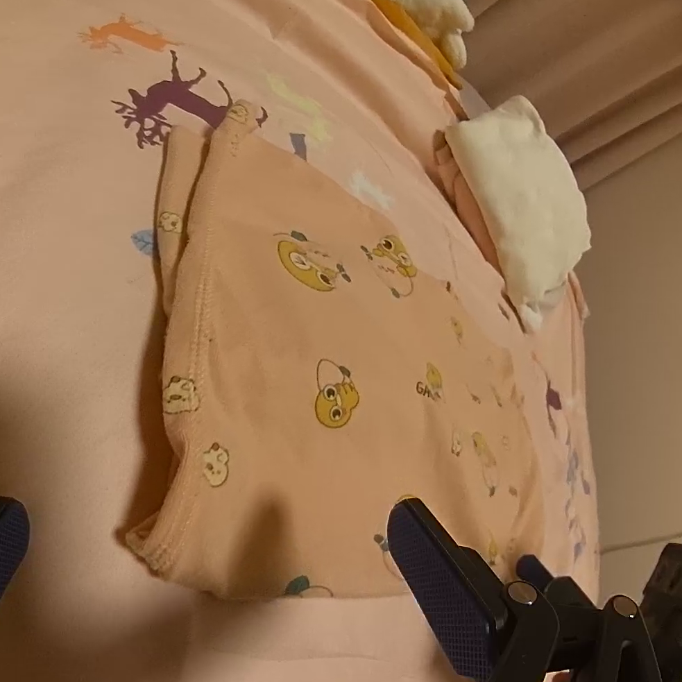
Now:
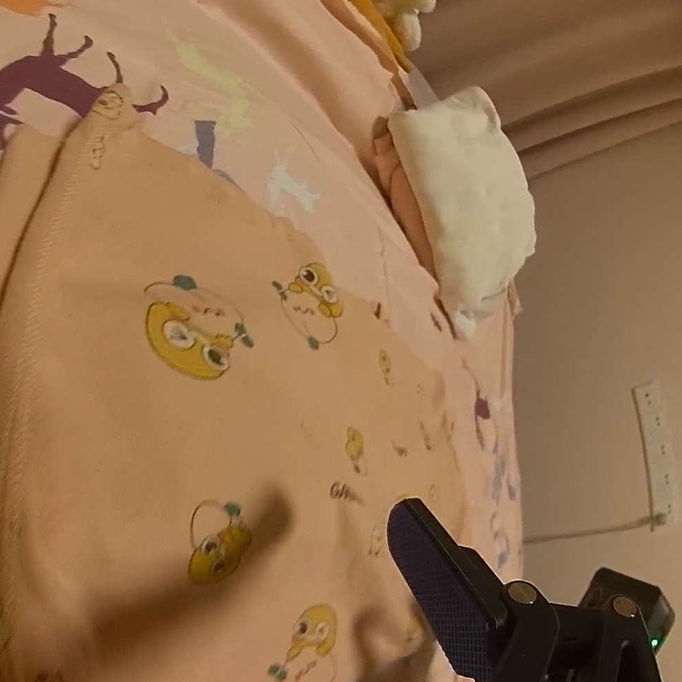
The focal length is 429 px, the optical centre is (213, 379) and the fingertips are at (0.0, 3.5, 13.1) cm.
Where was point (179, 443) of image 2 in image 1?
[306, 321]
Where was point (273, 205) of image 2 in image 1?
[357, 196]
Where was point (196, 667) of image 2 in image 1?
[319, 501]
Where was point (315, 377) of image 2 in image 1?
[399, 317]
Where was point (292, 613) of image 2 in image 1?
[391, 490]
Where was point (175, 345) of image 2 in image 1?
[298, 267]
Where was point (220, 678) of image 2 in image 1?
[336, 524]
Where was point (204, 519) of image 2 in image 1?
[325, 370]
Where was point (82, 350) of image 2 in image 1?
[240, 257]
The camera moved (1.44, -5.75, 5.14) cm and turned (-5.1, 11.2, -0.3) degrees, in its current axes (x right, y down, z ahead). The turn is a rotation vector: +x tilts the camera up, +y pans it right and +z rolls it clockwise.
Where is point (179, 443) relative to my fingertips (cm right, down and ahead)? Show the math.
Match in image 1: (306, 321)
Lens distortion: small
Without the rotation = (306, 321) rotated by (5.1, -11.2, 0.3) degrees = (222, 283)
Shift in y = 283 − 443 = -160 px
Pixels from centre = 283 − 379 = -96 px
Depth = (focal length × move down − pixels from centre × move ahead) / shift = (429 × (-5.75) − (-96) × 5.14) / (-160) = (-2466.75 − (-493.44)) / (-160) = -1973.31 / (-160) = 12.3 cm
Right of the camera = (x − centre x) × depth / focal length = (179 − 213) × 12.3 / 429 = -1.0 cm
Down from the camera = (y − centre y) × depth / focal length = (443 − 379) × 12.3 / 429 = 1.8 cm
From the fingertips = (right, down, depth) − fingertips = (-1.0, 1.8, 12.3) − (0.0, 3.5, 13.1) = (-1.0, -1.7, -0.8) cm
Between the fingers? maybe
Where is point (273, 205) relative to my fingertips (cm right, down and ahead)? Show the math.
Match in image 1: (357, 196)
Lens distortion: too large to triangulate
Estimated depth ≈ 24.5 cm
Right of the camera ≈ 3.7 cm
Down from the camera ≈ -10.6 cm
From the fingertips = (right, down, depth) − fingertips = (3.7, -10.6, 24.5) − (0.0, 3.5, 13.1) = (3.7, -14.1, 11.4) cm
Between the fingers? no
